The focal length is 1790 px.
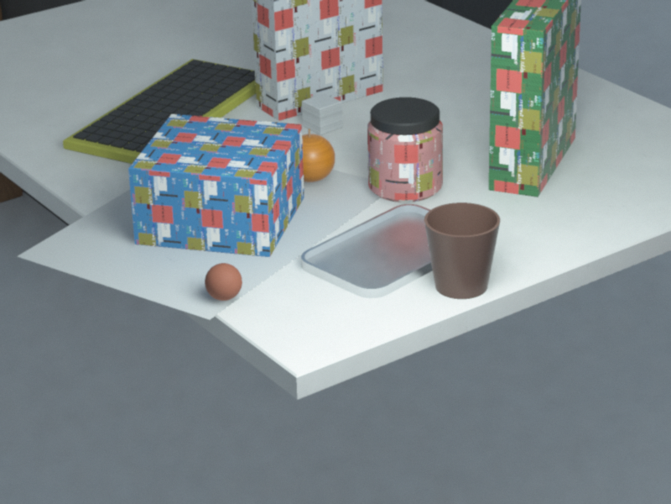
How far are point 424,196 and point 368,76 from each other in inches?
12.88

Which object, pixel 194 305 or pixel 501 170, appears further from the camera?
pixel 501 170

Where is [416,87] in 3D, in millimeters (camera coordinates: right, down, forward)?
(109, -220, 2397)

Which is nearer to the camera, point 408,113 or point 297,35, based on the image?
point 408,113

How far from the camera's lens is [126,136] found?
2.237 metres

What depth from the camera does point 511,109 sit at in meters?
2.058

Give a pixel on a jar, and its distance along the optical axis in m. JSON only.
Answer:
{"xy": [405, 149], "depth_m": 2.054}

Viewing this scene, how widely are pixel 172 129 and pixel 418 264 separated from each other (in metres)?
0.335

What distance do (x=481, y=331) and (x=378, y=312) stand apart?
5.352 ft

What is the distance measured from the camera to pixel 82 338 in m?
3.492

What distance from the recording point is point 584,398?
325.9 centimetres

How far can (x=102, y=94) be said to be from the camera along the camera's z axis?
2402mm

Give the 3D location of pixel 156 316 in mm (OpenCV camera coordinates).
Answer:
(-357, 128, 3561)

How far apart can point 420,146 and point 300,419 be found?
124.9 centimetres

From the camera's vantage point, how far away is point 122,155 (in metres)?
2.204

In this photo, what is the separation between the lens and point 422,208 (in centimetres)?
205.4

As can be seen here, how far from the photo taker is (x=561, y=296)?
11.781 ft

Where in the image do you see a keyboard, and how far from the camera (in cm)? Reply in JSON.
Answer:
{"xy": [160, 101], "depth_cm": 233.3}

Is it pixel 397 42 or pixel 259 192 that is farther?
pixel 397 42
